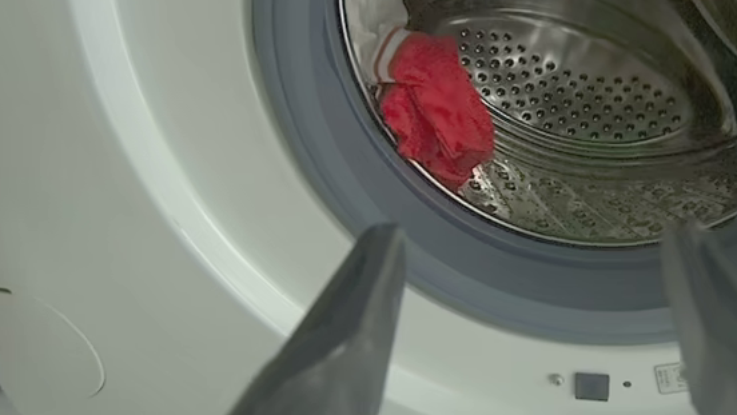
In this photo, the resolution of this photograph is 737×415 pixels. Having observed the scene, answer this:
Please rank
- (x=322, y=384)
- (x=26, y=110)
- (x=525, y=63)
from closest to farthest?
(x=322, y=384), (x=26, y=110), (x=525, y=63)

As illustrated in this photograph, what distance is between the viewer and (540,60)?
0.693m

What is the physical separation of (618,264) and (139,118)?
0.288 metres

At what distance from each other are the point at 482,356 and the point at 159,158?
22.1cm

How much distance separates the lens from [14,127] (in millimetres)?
414

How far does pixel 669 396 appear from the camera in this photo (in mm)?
385

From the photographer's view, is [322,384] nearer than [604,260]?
Yes

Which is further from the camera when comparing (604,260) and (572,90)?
(572,90)

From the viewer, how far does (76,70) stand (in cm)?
37.7

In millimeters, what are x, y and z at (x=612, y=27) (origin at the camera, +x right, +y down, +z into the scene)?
(244, -187, 641)

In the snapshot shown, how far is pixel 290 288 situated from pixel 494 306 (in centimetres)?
12.9

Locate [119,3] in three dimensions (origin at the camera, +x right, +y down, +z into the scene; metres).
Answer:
(-0.120, -0.102, 0.367)

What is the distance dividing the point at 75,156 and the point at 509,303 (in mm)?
253

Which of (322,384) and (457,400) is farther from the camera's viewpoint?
(457,400)

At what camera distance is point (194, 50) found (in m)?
0.371

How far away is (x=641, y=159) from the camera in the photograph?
2.334 ft

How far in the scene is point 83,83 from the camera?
14.94 inches

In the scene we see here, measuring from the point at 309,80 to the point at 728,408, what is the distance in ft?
1.012

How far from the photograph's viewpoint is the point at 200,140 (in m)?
0.399

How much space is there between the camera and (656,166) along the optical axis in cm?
70.5

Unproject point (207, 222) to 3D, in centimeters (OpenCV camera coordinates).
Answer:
(-9.1, 0.9, 42.4)

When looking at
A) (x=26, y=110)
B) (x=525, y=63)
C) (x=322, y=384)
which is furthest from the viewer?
(x=525, y=63)
